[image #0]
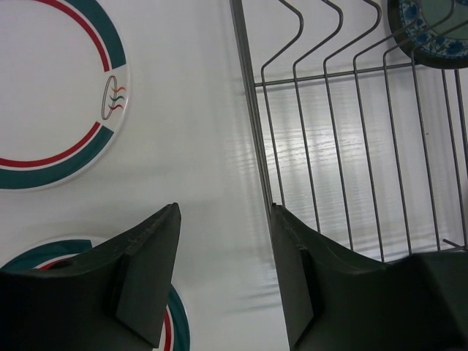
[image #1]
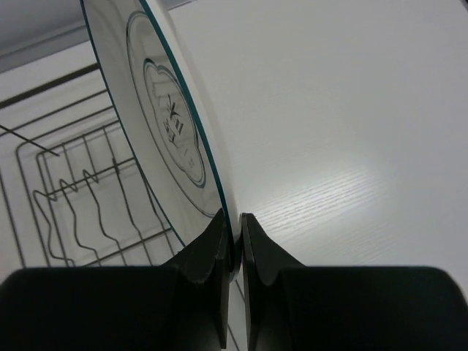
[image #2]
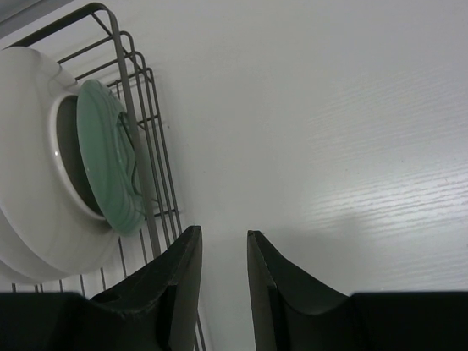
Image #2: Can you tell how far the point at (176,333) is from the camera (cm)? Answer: Approximately 8.1 cm.
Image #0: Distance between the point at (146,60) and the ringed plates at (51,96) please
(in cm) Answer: Roughly 9.2 cm.
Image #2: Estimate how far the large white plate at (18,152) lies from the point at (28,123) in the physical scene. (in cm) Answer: roughly 2.6 cm
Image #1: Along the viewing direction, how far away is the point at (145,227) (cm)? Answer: 38.9 cm.
